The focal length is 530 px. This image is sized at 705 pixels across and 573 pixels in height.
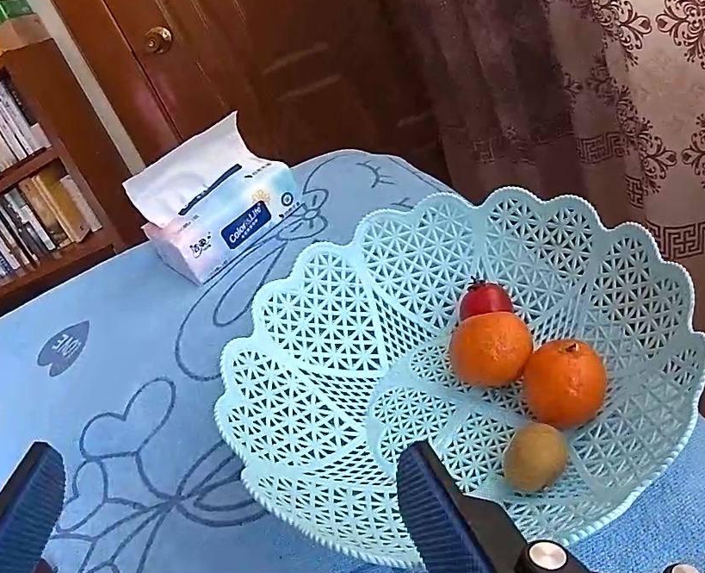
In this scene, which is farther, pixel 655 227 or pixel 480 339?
pixel 655 227

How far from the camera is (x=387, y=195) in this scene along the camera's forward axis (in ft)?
1.468

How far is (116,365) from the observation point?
0.375 metres

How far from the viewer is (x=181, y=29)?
1.174 m

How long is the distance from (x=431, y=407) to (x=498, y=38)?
765 mm

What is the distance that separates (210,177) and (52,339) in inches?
8.85

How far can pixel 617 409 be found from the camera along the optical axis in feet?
0.676

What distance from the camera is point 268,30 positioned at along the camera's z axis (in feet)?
3.942

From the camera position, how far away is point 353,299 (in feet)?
0.985

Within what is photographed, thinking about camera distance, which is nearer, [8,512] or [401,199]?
[8,512]

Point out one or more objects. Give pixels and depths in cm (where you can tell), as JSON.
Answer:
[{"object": "kiwi", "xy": [535, 457], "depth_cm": 19.3}, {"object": "red fruit", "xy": [486, 300]}, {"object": "pale blue lattice basket", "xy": [318, 369], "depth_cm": 27.5}]

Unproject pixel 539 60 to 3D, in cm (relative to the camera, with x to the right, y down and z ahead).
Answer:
(34.6, -38.8, 83.3)

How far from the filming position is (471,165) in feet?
3.422

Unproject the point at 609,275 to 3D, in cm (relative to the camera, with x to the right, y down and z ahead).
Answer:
(13.0, -0.7, 24.4)

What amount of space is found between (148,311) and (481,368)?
306mm

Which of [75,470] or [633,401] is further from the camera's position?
[75,470]

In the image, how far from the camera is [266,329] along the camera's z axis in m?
0.269

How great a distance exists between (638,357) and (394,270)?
147 mm
